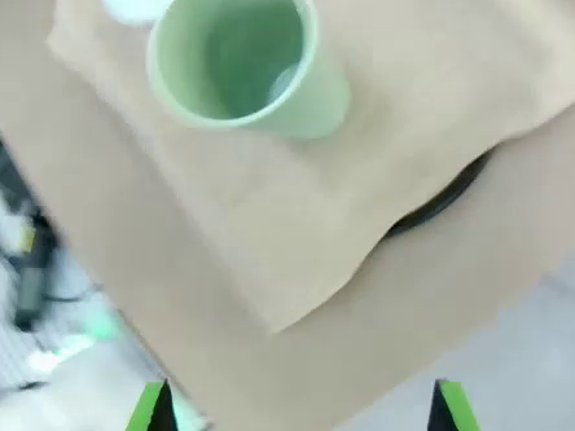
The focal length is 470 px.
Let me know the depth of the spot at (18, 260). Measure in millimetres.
approx. 609 millimetres
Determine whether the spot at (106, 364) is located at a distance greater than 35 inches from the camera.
no
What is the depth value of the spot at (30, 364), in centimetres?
approx. 69.3 centimetres
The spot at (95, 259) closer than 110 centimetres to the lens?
yes
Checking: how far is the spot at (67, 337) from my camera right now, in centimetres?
approx. 63.0 centimetres
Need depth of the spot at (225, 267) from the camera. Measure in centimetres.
approx. 40.4 centimetres
